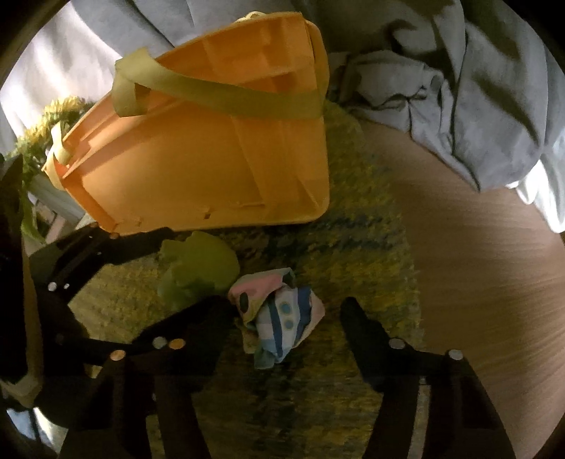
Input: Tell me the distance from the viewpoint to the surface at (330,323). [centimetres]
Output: Approximately 12.0 cm.
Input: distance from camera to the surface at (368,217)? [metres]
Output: Approximately 0.156 m.
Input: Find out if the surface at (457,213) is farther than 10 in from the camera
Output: No.
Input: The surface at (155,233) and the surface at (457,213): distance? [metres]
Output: Approximately 0.247 m.
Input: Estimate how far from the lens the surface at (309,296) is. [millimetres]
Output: Approximately 103 mm.
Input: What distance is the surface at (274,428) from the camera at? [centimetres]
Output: Approximately 8.9 cm.
